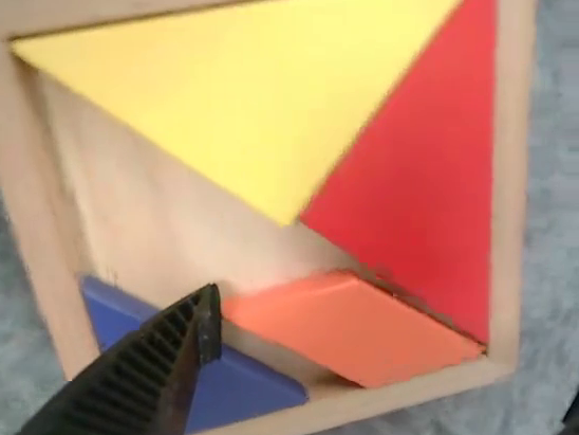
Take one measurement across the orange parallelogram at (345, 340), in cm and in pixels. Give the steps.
Actual size ≈ 2.6 cm
Edges: (331, 371), (372, 286)
Size in the image = sqrt((372 - 331)^2 + (371 - 286)^2) = 94 px
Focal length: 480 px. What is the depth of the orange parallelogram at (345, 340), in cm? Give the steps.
Distance from the camera = focal length * actual size / size in the image = 480 * 2.6 / 94 = 13.3 cm
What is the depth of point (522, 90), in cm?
11.4
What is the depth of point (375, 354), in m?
0.127
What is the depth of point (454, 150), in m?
0.115
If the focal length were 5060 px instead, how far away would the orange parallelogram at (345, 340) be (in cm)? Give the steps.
Distance from the camera = focal length * actual size / size in the image = 5060 * 2.6 / 94 = 140.0 cm
